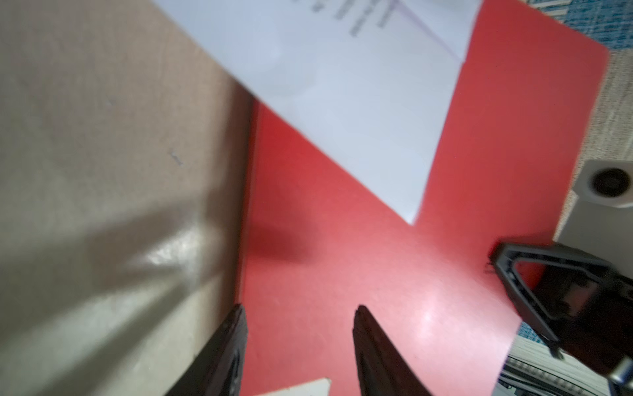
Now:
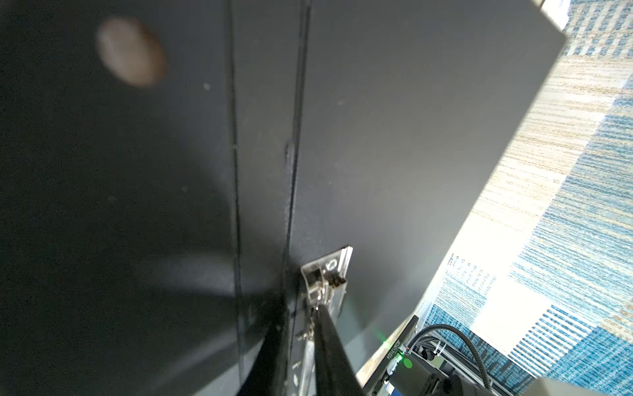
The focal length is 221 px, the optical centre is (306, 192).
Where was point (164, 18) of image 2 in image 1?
out of view
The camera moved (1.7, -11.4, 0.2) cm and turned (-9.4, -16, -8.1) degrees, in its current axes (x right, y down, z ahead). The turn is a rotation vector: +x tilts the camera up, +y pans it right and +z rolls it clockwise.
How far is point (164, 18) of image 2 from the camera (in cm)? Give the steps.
In image 1: out of view, so can't triangulate
Depth by eye ≈ 3.6 cm
